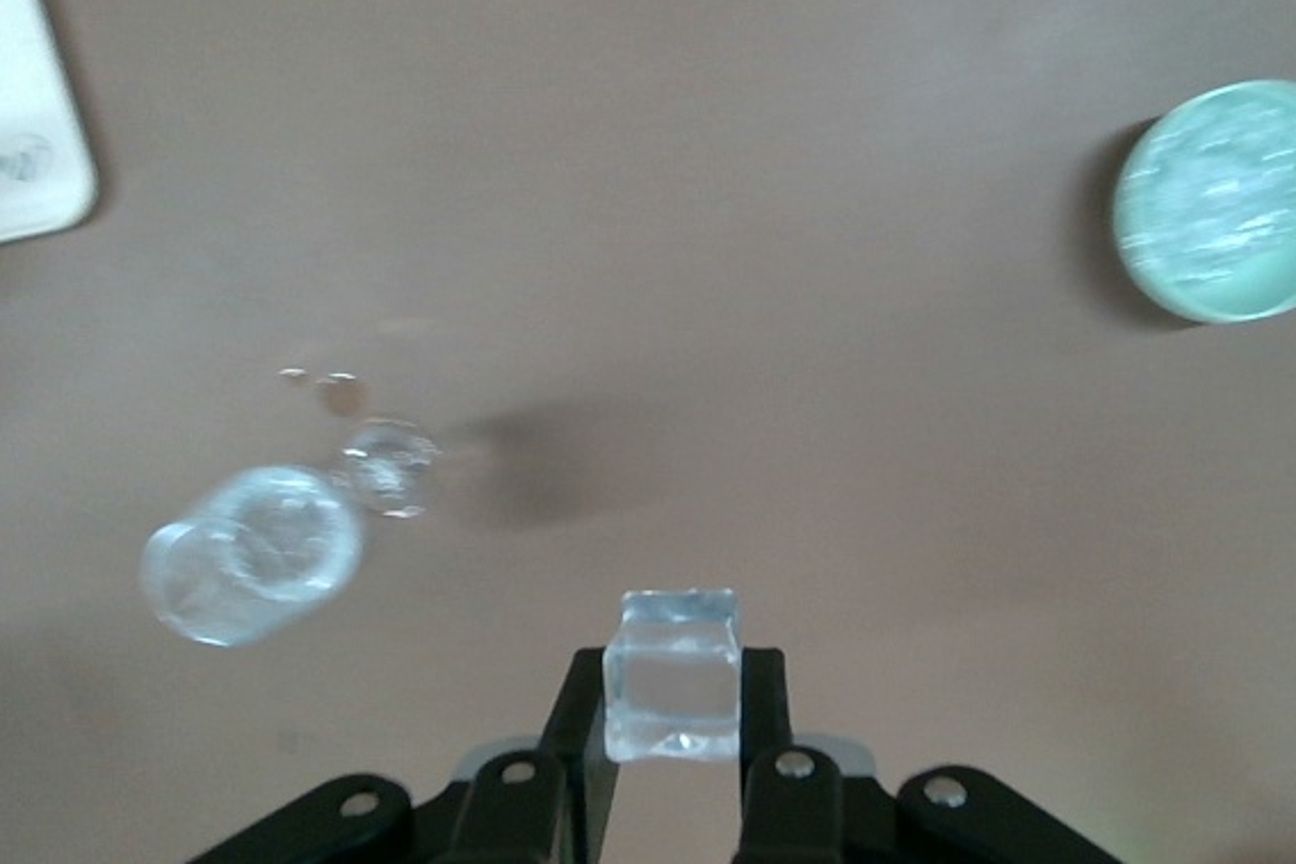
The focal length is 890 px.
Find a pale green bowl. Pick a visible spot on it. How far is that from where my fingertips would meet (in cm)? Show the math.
Where the fingertips would meet: pixel (677, 696), depth ≈ 16.4 cm
Pale green bowl: pixel (1244, 194), depth ≈ 52.2 cm
Ahead = object depth - fingertip depth = 52.2 - 16.4 = 35.8 cm
Right of the fingertips ≈ 31.4 cm
Down from the fingertips ≈ -16.7 cm
Total distance = sqrt(ahead^2 + right^2 + down^2) = sqrt(35.8^2 + 31.4^2 + (-16.7)^2) = 50.5 cm
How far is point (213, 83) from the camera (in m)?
0.560
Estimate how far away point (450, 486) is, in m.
0.602
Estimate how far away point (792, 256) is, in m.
0.565
